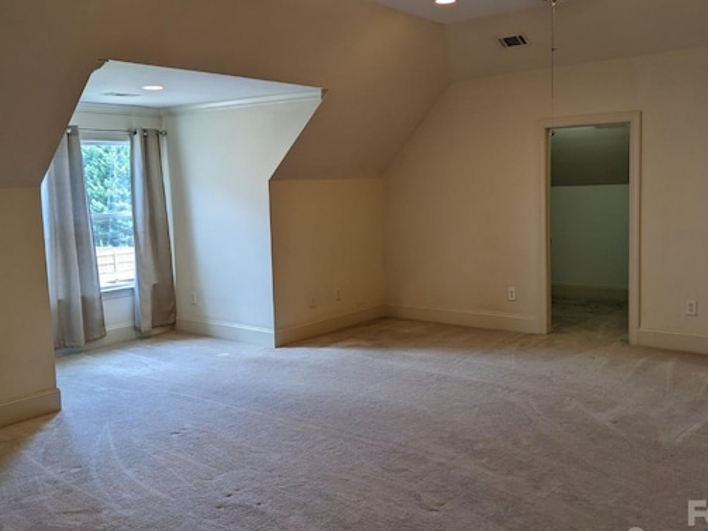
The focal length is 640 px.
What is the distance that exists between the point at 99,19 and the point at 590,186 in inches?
226

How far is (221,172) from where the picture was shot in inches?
238

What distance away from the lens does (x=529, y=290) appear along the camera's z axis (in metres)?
5.94

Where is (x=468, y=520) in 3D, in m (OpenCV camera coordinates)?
(0.50, 1.11, 2.80)

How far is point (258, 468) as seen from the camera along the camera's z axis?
3.39m

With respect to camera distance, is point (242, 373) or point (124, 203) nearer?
point (242, 373)

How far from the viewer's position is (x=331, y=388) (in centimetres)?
462

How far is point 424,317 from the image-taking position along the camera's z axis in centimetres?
672

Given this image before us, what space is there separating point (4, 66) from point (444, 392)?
3.30 meters

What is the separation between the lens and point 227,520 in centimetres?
290

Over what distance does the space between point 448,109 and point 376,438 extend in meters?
3.70

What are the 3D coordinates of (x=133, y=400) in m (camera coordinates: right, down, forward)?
(-1.53, 0.93, 4.52)

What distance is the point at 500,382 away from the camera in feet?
15.0

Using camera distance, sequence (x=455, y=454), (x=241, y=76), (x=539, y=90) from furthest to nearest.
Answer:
1. (x=539, y=90)
2. (x=241, y=76)
3. (x=455, y=454)

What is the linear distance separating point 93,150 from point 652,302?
17.2 ft

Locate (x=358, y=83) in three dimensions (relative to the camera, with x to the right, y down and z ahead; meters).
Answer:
(0.04, -1.53, 5.31)

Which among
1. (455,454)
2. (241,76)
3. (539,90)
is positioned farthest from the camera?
(539,90)

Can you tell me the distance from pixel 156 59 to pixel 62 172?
7.04 feet

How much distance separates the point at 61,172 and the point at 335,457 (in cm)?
368

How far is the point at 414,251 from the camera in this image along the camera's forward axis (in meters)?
6.72

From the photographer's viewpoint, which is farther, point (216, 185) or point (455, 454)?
point (216, 185)

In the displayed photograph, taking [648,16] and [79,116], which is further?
[79,116]

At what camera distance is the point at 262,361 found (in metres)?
5.39
